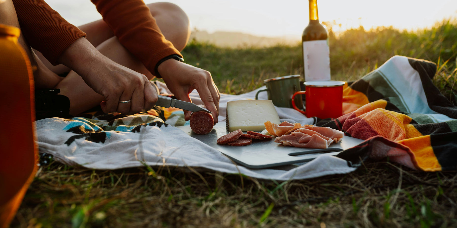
Prompt: Tell me if the metal camping mug at 322,99 would slide into a 20 cm opening without touching the sides.
Options: Yes | No
Response: Yes

Prompt: Not the pixel distance, the real one: how far is the knife at 178,104 from the black wristband at 163,60?
Options: 12 cm | 8 cm | 5 cm
Response: 12 cm

Prompt: How far are the cheese wedge at 250,115 and the metal camping mug at 322,99 from each other?
Options: 8 cm | 16 cm
Response: 16 cm

